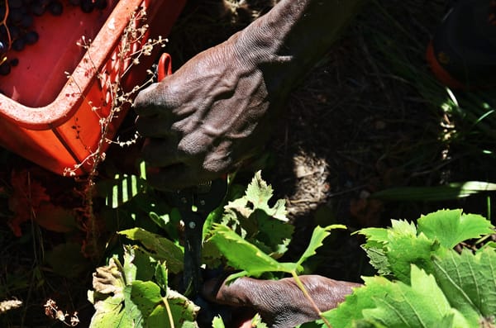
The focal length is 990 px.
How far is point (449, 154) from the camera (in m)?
0.99
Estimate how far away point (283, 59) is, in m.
0.77
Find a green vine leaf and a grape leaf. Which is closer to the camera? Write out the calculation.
Green vine leaf: pixel (257, 256), depth ≈ 63.2 cm
Grape leaf: pixel (259, 218), depth ≈ 84.8 cm
Comparison: 63.2 < 84.8
Closer to the camera: green vine leaf
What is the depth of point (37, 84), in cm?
85.1
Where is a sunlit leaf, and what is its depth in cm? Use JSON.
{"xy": [453, 226], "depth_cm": 64.5}
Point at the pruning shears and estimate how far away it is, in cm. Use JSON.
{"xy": [193, 208], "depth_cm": 79.5}
